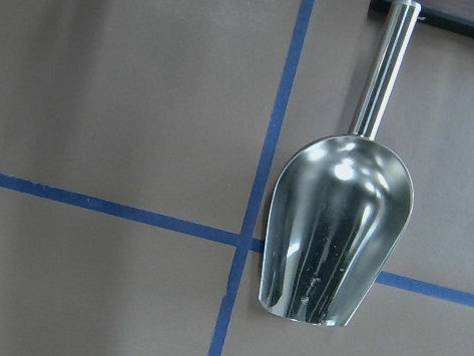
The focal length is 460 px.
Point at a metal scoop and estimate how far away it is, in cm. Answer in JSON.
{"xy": [342, 200], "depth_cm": 32.6}
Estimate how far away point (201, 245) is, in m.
0.363
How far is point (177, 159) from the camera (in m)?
0.361
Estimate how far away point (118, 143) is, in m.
0.360
